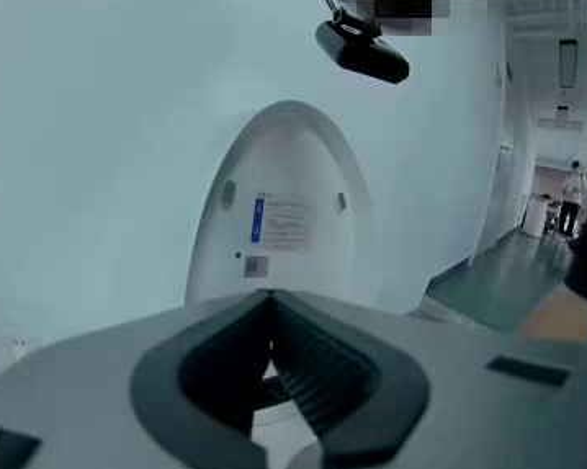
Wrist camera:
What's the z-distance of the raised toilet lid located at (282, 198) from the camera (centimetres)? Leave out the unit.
45.1
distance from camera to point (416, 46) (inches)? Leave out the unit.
25.3
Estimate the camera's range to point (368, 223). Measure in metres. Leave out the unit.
0.550
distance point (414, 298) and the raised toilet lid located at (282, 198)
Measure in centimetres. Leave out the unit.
104.8
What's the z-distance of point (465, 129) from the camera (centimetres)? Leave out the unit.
107.9
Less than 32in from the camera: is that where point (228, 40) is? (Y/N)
Y.
